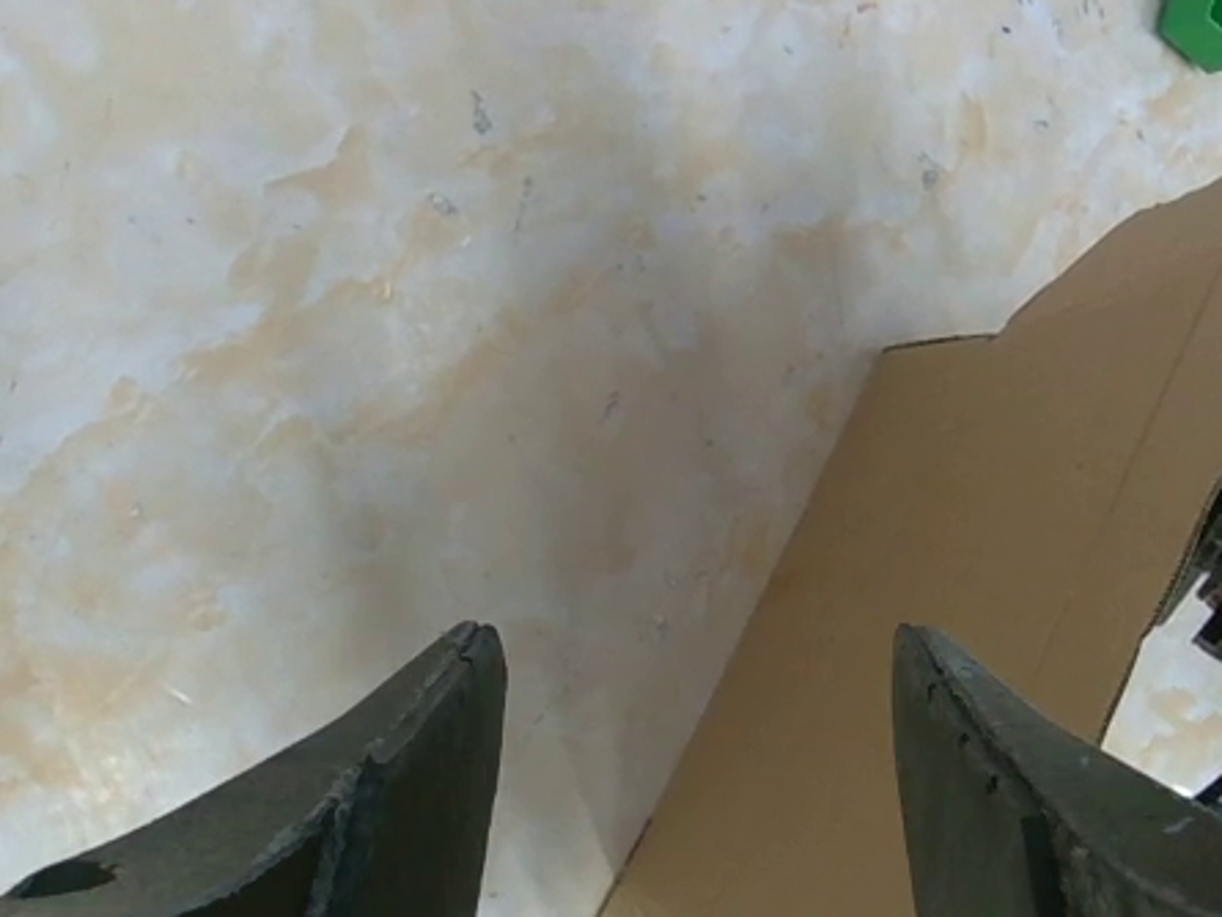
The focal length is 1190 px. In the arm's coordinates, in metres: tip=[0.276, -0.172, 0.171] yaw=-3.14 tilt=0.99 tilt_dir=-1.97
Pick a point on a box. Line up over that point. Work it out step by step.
Box: at (1042, 435)
Where the gripper would land: (356, 586)
Gap right in the picture ≈ 0.112 m
Gap up in the picture ≈ 0.034 m
Picture right, in the arm's axes = (cos(yaw), sin(yaw)) = (cos(-3.14), sin(-3.14)) = (-1.000, -0.002)
Picture up, in the arm's axes = (-sin(yaw), cos(yaw)) = (0.002, -1.000)
Move = gap right * picture right + gap up * picture up = 0.112 * (-1.000, -0.002) + 0.034 * (0.002, -1.000) = (-0.112, -0.034) m
Goal = tip + move = (0.276, -0.172) + (-0.112, -0.034) = (0.164, -0.206) m
Length of the move = sqrt((-0.112)^2 + (-0.034)^2) = 0.117 m
Lined up already (within 0.02 m)? 0.117 >= 0.02, so no
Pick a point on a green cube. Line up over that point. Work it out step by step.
Green cube: at (1212, 9)
Where the gripper would land: (356, 586)
Gap right in the picture ≈ 0.301 m
Gap up in the picture ≈ 0.202 m
Picture right, in the arm's axes = (cos(yaw), sin(yaw)) = (cos(-3.14), sin(-3.14)) = (-1.000, -0.002)
Picture up, in the arm's axes = (-sin(yaw), cos(yaw)) = (0.002, -1.000)
Move = gap right * picture right + gap up * picture up = 0.301 * (-1.000, -0.002) + 0.202 * (0.002, -1.000) = (-0.301, -0.203) m
Goal = tip + move = (0.276, -0.172) + (-0.301, -0.203) = (-0.025, -0.375) m
Length of the move = sqrt((-0.301)^2 + (-0.203)^2) = 0.363 m
Lined up already (within 0.02 m)? 0.363 >= 0.02, so no
